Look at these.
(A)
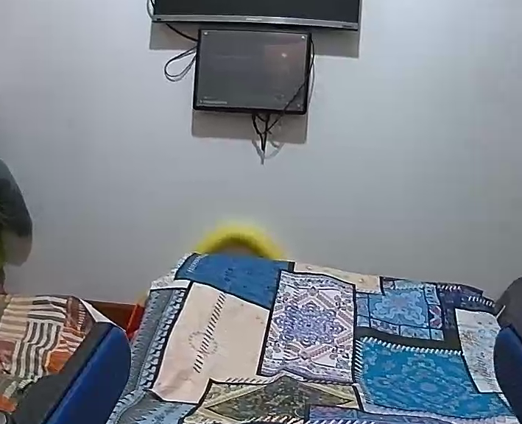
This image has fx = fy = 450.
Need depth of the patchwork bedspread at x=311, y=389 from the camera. ~650 millimeters
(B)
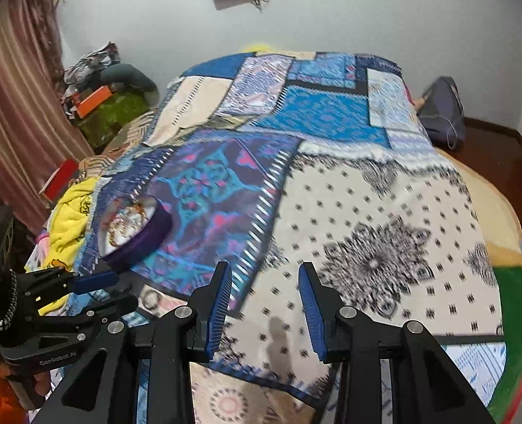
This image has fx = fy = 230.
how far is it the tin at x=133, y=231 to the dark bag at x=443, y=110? ~1467 millimeters
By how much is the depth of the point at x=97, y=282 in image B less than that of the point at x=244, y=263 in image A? 831 millimeters
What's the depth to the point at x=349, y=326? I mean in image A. ~882 millimeters
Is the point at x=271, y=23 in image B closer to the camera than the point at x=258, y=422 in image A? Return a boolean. False
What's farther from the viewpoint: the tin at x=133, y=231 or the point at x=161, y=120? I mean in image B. The point at x=161, y=120
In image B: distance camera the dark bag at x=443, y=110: ~877 millimeters
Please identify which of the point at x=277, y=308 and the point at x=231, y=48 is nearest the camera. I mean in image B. The point at x=277, y=308
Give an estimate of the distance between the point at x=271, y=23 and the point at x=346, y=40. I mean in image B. ~459 millimeters
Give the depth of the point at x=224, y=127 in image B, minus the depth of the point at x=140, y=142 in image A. -1268 millimeters
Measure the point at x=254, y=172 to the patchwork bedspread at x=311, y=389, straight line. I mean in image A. ~1103 millimeters
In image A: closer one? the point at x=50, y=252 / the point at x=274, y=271 The point at x=274, y=271
